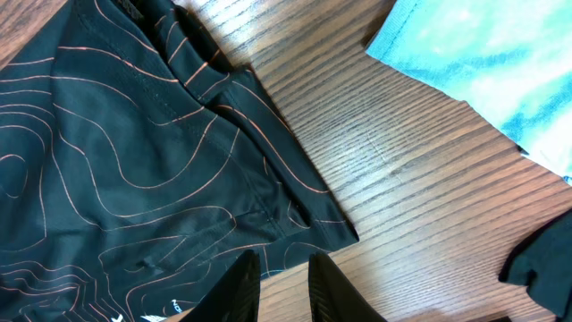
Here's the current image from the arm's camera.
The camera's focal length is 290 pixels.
(1) Should the hand be moved left or right to match up with the black garment at (159, 177)? Format: JSON
Solution: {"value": "left"}
(2) Say whether the light-blue garment at (485, 48) is left of the gripper. Format: JSON
Solution: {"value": false}
(3) How far ahead, along the approach direction, is the light-blue garment at (485, 48) from the gripper fingers? Measure in m. Roughly is fine. Format: JSON
Solution: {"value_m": 0.08}
(4) To center the gripper's aim on the light-blue garment at (485, 48), which vertical direction in the camera picture? Format: JSON
Solution: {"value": "up"}
